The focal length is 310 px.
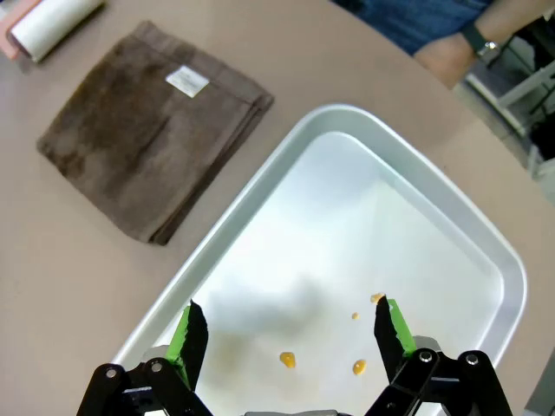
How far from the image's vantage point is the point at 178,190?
0.791ft

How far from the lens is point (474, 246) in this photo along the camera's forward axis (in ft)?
0.898

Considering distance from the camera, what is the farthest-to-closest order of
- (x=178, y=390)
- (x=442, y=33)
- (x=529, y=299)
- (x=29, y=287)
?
(x=442, y=33) > (x=529, y=299) > (x=29, y=287) > (x=178, y=390)

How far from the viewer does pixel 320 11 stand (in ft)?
0.981

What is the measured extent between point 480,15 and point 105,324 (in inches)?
21.59

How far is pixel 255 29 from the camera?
0.931 feet

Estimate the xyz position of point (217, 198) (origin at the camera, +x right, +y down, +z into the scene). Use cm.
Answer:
(-4.9, -1.3, 25.1)

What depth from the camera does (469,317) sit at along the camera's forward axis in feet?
0.859

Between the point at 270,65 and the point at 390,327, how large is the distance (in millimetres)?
254

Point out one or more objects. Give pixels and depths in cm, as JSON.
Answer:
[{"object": "metal tray", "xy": [261, 185], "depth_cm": 23.6}]

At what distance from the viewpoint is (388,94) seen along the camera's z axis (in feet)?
0.952

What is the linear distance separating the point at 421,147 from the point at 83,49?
364 mm

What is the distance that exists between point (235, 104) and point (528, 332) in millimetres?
408

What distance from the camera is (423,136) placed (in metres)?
0.288

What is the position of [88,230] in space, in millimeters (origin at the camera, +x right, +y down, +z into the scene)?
(-158, 14, 233)

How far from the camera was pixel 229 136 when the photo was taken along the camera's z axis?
0.818 feet

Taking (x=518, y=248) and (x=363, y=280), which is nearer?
(x=363, y=280)

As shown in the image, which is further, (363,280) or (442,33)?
(442,33)
